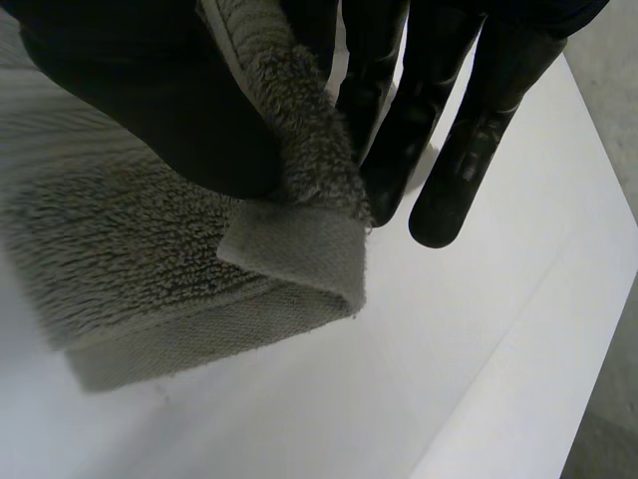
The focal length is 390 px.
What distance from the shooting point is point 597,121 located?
55.6 centimetres

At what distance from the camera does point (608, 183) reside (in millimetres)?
543

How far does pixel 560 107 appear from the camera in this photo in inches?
19.65

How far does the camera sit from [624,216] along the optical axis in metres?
0.553

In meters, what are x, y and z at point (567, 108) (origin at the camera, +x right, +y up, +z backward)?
(0.332, 0.169, -0.513)

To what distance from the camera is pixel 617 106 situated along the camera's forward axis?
1.759 ft

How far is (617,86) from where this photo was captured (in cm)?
52.7

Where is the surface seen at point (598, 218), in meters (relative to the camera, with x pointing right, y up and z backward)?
(0.363, 0.023, -0.498)

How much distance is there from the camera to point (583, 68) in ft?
1.783

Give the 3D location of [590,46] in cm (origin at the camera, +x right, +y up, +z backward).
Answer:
(37.4, 25.8, -52.9)

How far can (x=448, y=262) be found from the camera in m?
0.314

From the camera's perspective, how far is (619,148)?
55.2cm
